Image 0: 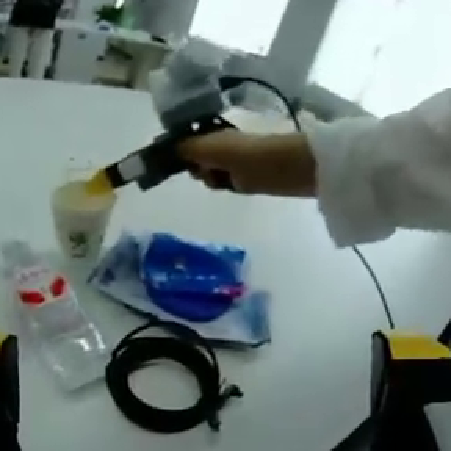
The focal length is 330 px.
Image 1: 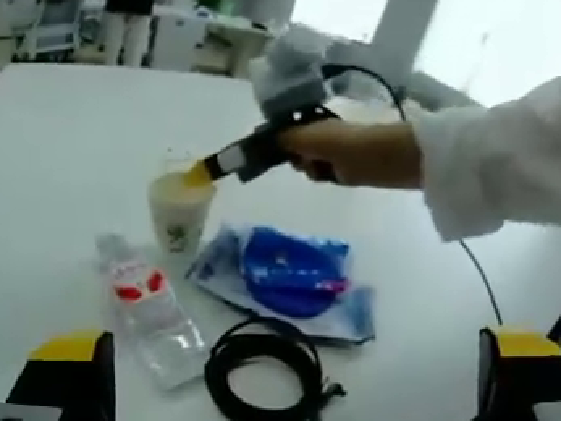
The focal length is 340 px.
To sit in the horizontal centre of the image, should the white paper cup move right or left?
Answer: Right
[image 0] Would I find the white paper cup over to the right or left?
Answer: Left
